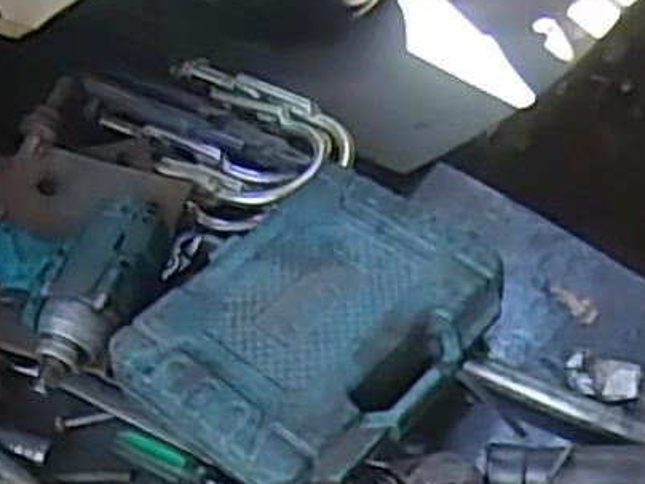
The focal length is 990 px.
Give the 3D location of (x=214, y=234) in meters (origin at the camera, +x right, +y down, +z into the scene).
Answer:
(-0.087, -0.006, 0.804)

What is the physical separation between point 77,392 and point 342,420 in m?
0.208

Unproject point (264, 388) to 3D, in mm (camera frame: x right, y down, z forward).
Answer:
(-37, 95, 637)

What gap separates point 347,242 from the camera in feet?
2.348

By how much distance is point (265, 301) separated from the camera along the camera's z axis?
0.686 metres

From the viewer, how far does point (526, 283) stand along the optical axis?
0.779 metres

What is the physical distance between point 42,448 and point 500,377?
1.062ft

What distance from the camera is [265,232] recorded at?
2.398 ft

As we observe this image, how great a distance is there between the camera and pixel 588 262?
795mm

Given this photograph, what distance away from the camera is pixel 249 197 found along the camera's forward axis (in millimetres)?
804

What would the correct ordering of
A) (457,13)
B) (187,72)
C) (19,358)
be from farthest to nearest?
(457,13) > (187,72) > (19,358)

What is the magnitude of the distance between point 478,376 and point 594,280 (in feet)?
0.472

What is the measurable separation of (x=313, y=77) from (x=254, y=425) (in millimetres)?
419

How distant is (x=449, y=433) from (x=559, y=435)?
7.9 cm

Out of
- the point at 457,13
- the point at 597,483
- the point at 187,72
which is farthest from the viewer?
the point at 457,13

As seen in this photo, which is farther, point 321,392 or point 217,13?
point 217,13

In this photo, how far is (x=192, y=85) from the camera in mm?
903

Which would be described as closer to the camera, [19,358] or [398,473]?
[398,473]

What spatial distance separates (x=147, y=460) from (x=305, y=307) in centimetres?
14.9

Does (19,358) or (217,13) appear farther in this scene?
(217,13)

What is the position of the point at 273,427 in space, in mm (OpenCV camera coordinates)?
(-30, 116, 615)

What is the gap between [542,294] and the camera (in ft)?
2.541

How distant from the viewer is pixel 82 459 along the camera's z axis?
0.687 meters
